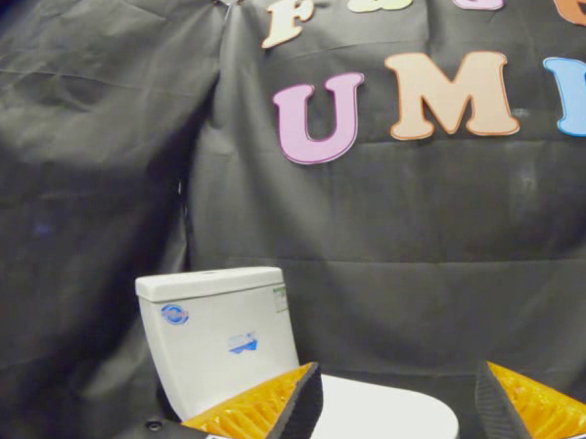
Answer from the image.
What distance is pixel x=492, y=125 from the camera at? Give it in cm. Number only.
64.4
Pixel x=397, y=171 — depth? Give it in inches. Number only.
30.5
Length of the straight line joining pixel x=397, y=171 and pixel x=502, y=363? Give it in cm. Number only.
63.5
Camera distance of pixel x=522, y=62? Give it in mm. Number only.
605
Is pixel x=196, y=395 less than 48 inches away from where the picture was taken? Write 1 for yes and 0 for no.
1
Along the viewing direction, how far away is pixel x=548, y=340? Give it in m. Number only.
0.546
